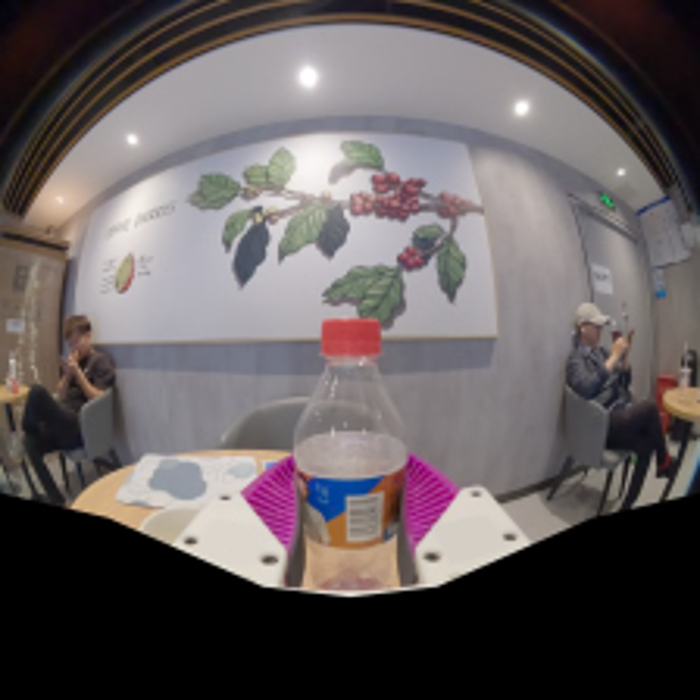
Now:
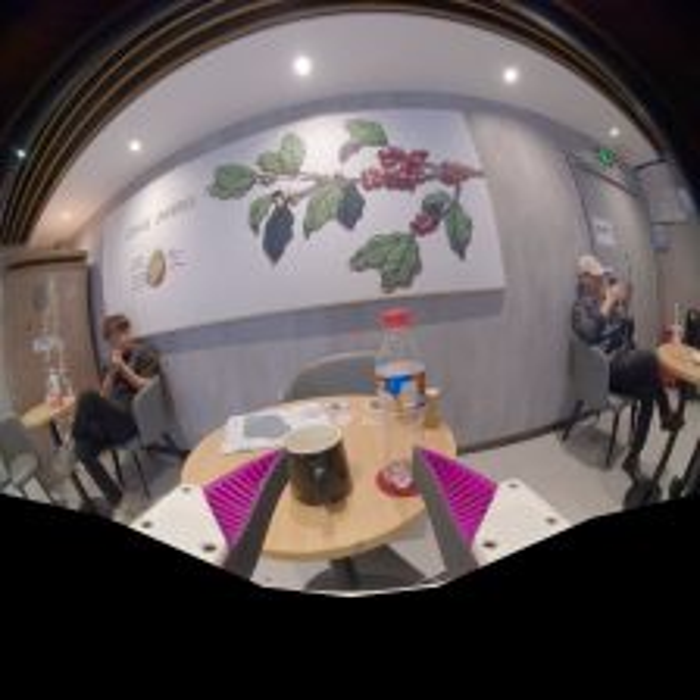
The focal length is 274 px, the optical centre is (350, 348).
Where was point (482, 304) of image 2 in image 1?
[470, 353]
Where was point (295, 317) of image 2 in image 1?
[257, 349]
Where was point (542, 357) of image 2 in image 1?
[531, 414]
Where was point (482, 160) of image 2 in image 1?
[483, 196]
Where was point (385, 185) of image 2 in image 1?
[375, 212]
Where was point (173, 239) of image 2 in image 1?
[146, 245]
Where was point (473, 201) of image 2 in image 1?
[469, 238]
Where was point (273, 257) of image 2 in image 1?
[241, 279]
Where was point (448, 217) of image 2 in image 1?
[440, 253]
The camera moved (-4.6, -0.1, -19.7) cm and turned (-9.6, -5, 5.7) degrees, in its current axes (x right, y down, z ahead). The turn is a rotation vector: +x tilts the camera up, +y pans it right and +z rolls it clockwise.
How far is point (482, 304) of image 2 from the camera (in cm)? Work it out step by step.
Same point in image 1: (470, 353)
Lens distortion: too large to triangulate
Depth by eye ~ 142.8 cm
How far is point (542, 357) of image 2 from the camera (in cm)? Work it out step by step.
Same point in image 1: (531, 414)
Lens distortion: too large to triangulate
Depth by eye ~ 145.4 cm
